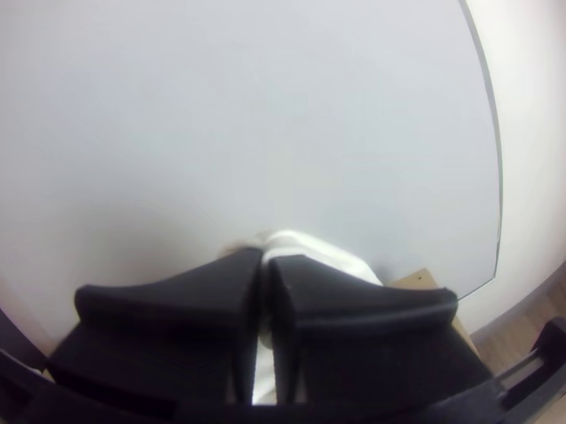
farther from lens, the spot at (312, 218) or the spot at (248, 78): The spot at (312, 218)
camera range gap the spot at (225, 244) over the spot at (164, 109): 0.13 meters
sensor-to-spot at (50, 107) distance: 0.40 meters
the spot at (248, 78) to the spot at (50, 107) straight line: 0.46 meters
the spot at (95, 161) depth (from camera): 0.46 meters
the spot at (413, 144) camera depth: 0.47 meters
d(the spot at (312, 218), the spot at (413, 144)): 0.25 meters
